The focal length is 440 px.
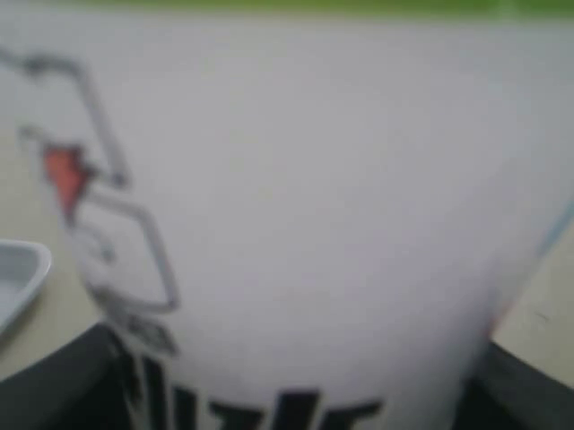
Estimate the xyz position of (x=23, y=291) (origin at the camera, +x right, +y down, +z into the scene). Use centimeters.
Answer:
(-13.0, 4.8, 22.1)

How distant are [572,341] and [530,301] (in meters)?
0.020

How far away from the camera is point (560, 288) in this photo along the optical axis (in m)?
0.174

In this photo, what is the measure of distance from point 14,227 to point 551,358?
291 millimetres

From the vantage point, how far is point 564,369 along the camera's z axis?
5.90 inches

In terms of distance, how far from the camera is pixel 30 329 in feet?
0.682

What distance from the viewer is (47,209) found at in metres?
0.294

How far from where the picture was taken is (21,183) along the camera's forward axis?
13.05 inches

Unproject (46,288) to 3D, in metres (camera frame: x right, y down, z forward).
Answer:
(-0.122, 0.047, 0.228)

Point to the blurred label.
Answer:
[287,224]

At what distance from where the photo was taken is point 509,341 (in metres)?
0.161

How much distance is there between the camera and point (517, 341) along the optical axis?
0.160 m

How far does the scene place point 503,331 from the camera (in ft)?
0.538
